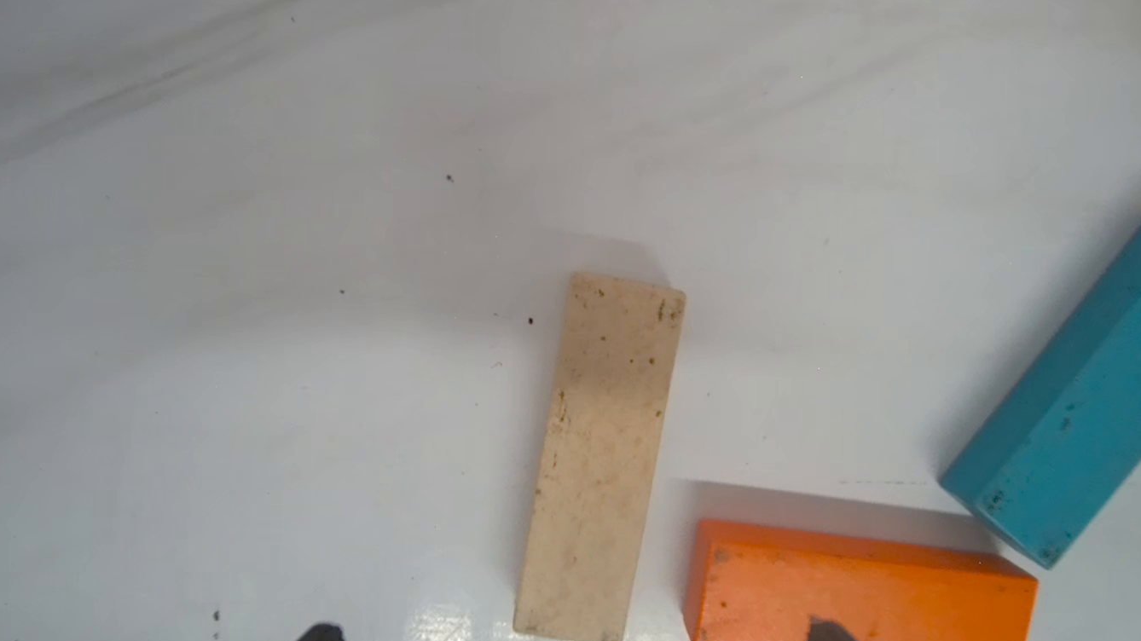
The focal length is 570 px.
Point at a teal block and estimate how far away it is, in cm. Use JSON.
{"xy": [1113, 385], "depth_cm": 14.6}
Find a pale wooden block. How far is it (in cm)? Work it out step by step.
Position in the image: (597, 459)
Opposite edges: (541, 451), (656, 470)
Apparent size = sqrt((656 - 541)^2 + (470 - 451)^2) = 117 px
Actual size ≈ 2.9 cm
Depth = focal length * actual size / apparent size = 570 * 2.9 / 117 = 14.1 cm
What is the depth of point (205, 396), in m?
0.154
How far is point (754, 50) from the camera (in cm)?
14.8
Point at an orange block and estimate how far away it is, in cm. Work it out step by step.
Position in the image: (864, 602)
Opposite edges: (688, 582), (1030, 624)
Apparent size = sqrt((1030 - 688)^2 + (624 - 582)^2) = 345 px
Actual size ≈ 9.2 cm
Depth = focal length * actual size / apparent size = 570 * 9.2 / 345 = 15.2 cm
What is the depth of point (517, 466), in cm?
15.8
